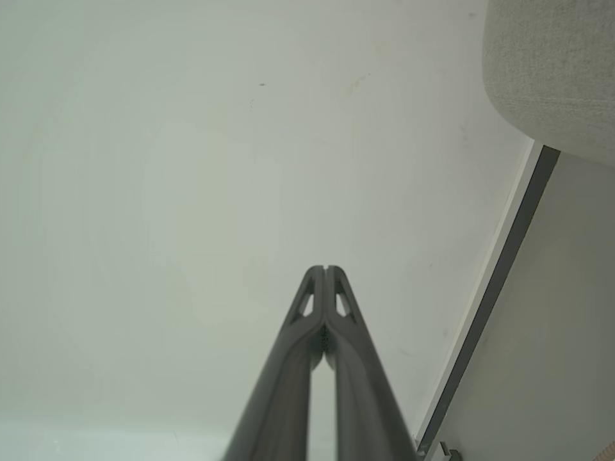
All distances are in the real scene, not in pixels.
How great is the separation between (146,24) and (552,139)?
0.564 m

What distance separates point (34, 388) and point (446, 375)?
1079 mm

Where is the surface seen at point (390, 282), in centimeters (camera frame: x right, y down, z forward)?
(18.4, 11.6, 68.3)

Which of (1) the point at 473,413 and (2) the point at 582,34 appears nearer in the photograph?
(2) the point at 582,34

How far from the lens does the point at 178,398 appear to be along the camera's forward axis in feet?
2.728

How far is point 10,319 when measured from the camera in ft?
2.348

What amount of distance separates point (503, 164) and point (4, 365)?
1.233 metres

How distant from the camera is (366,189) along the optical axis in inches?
23.29

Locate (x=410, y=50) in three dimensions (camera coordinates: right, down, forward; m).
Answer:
(0.168, -0.292, 0.491)

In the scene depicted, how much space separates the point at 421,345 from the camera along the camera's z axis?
76.5 centimetres

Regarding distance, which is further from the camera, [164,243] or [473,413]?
[473,413]

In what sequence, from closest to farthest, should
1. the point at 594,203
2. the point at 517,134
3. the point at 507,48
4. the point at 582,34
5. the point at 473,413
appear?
the point at 582,34, the point at 507,48, the point at 594,203, the point at 517,134, the point at 473,413

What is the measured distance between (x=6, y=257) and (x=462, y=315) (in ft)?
3.280

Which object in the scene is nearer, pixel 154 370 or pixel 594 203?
pixel 594 203

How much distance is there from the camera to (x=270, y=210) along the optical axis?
2.005 feet

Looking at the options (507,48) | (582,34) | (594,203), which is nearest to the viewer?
(582,34)

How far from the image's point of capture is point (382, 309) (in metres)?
0.716

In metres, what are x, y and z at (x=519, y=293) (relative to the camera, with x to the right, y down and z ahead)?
(0.451, 0.135, 0.627)

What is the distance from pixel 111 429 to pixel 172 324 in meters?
0.450

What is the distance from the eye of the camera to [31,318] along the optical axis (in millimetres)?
714

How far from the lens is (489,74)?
300mm

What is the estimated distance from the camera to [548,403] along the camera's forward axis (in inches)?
20.67

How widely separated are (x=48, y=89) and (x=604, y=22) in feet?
2.286
